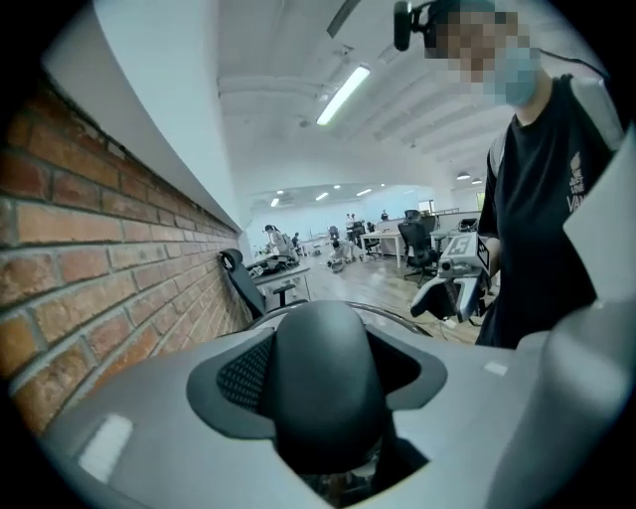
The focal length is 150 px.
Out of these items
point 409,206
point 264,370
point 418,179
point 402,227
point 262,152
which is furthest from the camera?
point 409,206

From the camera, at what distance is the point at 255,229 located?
468.1cm

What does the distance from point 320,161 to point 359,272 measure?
256.0 cm

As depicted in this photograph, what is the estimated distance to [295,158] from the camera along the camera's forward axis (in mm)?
2547

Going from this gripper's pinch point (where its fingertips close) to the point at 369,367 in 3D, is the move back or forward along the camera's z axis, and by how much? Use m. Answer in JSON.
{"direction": "back", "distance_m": 0.031}

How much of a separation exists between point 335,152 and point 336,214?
2.491m

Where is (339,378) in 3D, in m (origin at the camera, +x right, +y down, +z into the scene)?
(0.013, 0.071, 0.070)

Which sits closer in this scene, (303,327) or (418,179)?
(303,327)

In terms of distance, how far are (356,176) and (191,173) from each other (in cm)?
340.8

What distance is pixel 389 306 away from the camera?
1.877m

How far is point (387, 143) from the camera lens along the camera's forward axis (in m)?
3.129

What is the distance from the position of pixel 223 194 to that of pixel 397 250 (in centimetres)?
315.9

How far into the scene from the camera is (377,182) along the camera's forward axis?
3.371 m

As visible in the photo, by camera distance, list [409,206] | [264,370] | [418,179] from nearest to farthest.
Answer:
[264,370]
[418,179]
[409,206]

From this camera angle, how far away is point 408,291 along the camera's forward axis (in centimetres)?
206.4

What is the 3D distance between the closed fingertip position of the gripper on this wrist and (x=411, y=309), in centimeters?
23.1

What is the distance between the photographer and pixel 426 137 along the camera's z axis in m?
2.704

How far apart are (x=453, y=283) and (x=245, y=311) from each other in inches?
64.82

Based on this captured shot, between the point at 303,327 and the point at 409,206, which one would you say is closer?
the point at 303,327

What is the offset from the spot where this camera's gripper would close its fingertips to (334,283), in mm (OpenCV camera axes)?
(367, 576, 3010)

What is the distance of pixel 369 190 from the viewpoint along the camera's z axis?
471.8 centimetres

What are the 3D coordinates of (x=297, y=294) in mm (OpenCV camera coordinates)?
(-359, 771, 2772)

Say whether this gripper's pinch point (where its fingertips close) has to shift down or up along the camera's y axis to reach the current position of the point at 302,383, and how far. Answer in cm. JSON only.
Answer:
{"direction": "down", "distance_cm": 2.0}

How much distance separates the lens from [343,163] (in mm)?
2927

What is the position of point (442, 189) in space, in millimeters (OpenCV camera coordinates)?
(4285, -2205, 3986)

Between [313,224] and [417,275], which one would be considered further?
[313,224]

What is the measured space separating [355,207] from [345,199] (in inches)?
18.12
